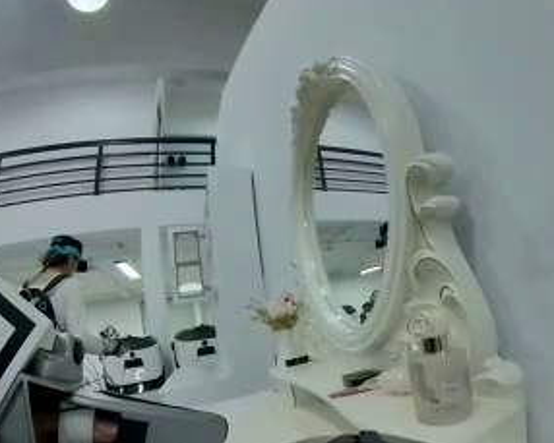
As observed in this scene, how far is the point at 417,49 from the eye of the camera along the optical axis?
18.88 inches

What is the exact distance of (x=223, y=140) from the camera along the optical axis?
3.276 metres

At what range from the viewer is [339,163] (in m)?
0.796

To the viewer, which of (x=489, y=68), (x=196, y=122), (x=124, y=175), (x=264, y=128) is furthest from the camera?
(x=196, y=122)

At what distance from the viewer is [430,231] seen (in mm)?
359

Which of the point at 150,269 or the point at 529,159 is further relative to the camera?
the point at 150,269

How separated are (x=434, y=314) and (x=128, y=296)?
17.261ft

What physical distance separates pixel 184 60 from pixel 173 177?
6.676 feet

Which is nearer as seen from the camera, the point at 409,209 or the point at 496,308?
the point at 496,308

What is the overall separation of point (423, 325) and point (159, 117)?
5295mm

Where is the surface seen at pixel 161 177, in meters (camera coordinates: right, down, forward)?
(-1.613, -0.644, 4.263)

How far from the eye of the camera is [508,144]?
0.303 m

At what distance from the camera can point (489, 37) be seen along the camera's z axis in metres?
0.330

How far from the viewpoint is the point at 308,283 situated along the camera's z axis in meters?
0.818

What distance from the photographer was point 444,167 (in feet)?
1.176

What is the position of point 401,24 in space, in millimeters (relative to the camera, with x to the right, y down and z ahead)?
(221, -410, 523)

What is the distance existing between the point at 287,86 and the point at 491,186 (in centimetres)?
104.0

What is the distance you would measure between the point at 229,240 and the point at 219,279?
0.216 m

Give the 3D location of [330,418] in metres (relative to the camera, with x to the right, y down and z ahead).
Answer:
(0.095, 0.415, 0.523)

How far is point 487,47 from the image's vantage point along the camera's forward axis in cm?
33.5

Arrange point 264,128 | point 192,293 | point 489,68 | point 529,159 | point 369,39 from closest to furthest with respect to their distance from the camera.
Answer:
1. point 529,159
2. point 489,68
3. point 369,39
4. point 264,128
5. point 192,293

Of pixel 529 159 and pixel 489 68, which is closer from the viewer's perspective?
pixel 529 159

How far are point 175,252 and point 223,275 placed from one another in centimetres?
226.3
